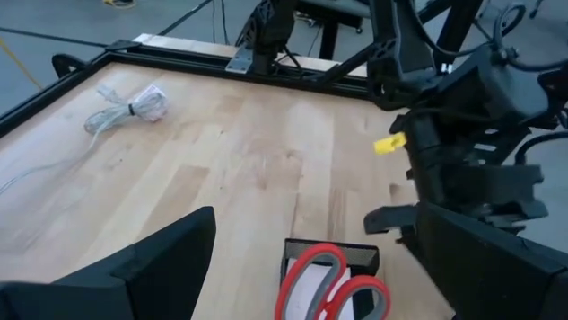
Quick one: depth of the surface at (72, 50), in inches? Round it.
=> Its depth is about 102 inches.
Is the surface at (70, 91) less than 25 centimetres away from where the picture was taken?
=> No.
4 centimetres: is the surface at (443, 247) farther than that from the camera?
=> Yes.
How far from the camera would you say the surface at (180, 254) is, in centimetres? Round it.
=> Close to 8 centimetres.
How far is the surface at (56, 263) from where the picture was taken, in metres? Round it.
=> Maybe 0.33 metres.
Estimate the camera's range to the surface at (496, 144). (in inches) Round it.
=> The surface at (496, 144) sits about 10 inches away.
